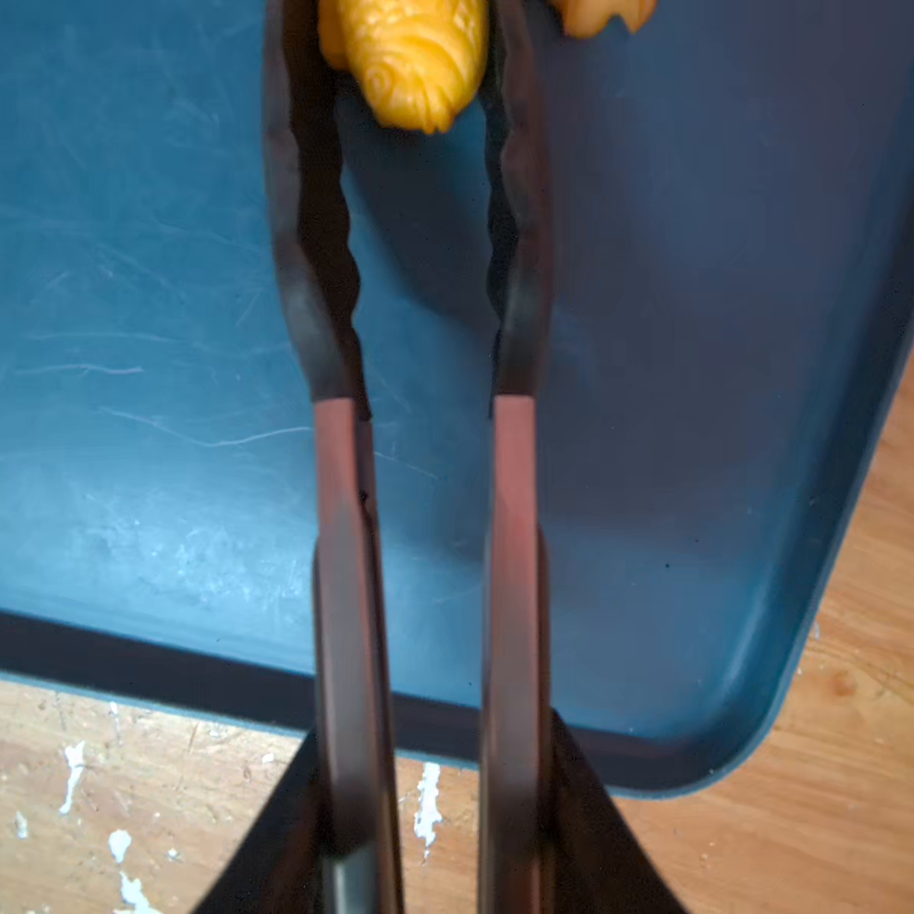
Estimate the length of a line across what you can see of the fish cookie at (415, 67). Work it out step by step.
Actual span ≈ 3.3 cm
Edges: (333, 67), (485, 67)
Span in the image = 485 − 333 = 152 px
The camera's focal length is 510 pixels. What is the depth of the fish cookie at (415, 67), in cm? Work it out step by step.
Distance from the camera = focal length × actual span ÷ span in the image = 510 × 3.3 ÷ 152 = 11.1 cm
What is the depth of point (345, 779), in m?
0.070
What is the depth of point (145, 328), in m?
0.127
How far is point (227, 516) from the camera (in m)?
0.136
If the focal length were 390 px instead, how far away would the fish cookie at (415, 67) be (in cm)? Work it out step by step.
Distance from the camera = focal length × actual span ÷ span in the image = 390 × 3.3 ÷ 152 = 8.5 cm
